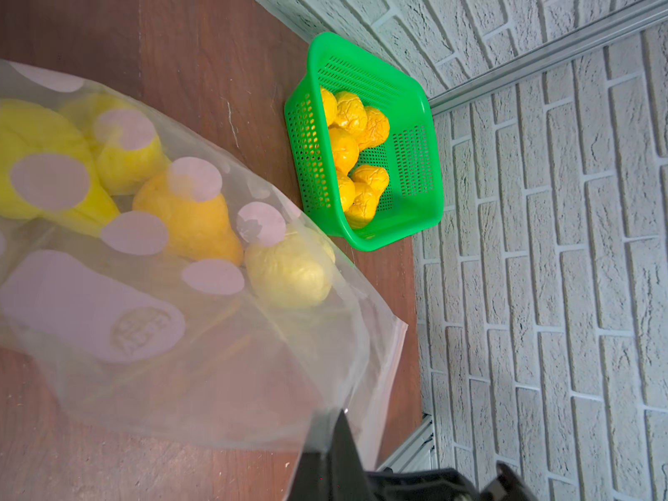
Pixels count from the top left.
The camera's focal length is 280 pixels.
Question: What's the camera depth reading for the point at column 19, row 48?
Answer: 0.22 meters

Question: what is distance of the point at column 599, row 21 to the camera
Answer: 0.50 meters

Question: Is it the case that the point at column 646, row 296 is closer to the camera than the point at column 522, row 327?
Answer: yep

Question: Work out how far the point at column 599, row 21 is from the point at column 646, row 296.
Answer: 0.44 meters

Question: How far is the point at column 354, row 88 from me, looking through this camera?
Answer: 0.47 meters

